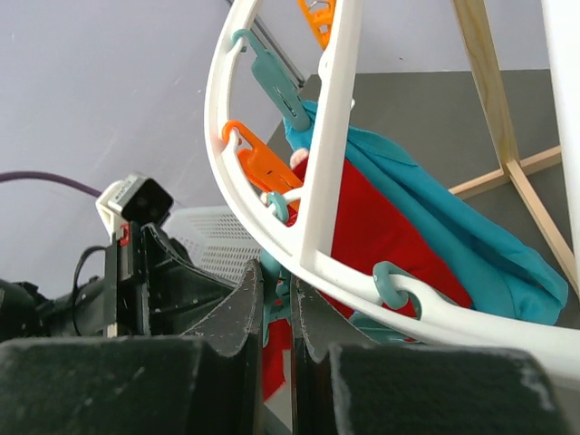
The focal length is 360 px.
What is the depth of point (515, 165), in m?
0.49
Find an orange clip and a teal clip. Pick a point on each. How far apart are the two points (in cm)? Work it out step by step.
Orange clip: at (266, 171), depth: about 18.6 cm
Teal clip: at (268, 72), depth: about 22.3 cm
Offset in the image plane: about 6.8 cm
Depth offset = 22.3 - 18.6 = 3.7 cm
Straight-line distance = sqrt(offset in the image plane^2 + depth offset^2) = sqrt(6.8^2 + 3.7^2) = 7.7 cm
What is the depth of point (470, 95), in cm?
63.4
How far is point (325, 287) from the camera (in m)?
0.11
